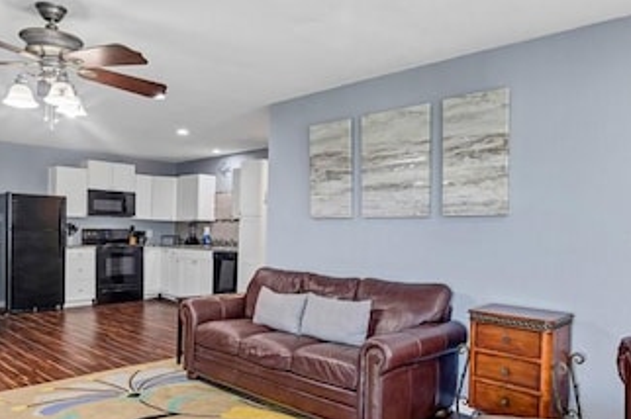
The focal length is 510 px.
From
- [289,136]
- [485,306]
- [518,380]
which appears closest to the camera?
[518,380]

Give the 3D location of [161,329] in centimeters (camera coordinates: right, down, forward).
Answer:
(-183, 145, 602)

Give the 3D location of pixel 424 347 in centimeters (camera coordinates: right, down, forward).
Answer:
(64, 82, 293)

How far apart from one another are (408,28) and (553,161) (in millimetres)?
1206

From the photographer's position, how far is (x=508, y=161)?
3.30 metres

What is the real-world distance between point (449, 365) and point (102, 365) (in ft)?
9.84

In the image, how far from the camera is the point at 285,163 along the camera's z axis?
4.89 m

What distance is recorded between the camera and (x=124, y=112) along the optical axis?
5513mm

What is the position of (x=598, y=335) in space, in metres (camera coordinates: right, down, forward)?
(1.64, 0.74, 2.87)

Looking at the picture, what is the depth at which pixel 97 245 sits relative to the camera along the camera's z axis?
8042 millimetres

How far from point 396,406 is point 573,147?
186cm

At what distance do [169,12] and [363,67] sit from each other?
4.91 feet

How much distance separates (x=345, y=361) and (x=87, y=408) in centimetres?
182

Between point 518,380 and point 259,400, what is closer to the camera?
point 518,380

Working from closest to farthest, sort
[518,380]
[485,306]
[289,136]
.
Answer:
[518,380], [485,306], [289,136]

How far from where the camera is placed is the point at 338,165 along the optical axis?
433 cm

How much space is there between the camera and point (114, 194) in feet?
27.3

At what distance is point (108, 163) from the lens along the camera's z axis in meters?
8.30

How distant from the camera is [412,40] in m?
3.32

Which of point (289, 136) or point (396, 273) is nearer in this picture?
point (396, 273)

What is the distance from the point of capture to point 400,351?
9.10 feet

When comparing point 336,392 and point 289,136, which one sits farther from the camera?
point 289,136

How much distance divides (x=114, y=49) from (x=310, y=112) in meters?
2.17
